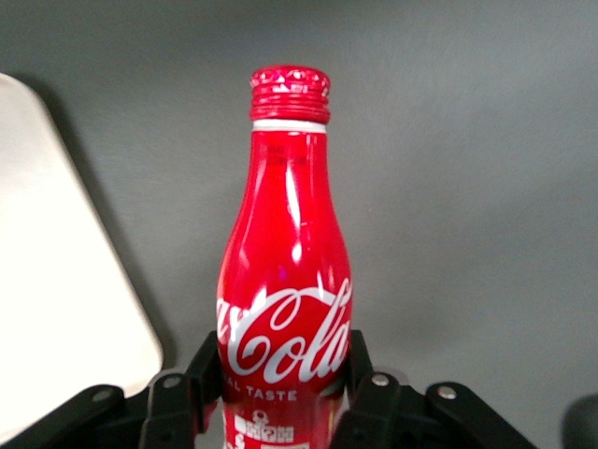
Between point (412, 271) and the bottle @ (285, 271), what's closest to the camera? the bottle @ (285, 271)
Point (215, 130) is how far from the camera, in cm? 26.9cm
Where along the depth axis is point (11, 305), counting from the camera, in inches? 11.6in
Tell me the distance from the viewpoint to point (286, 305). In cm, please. 10.9cm
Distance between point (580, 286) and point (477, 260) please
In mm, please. 87mm
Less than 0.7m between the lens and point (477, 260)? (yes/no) yes
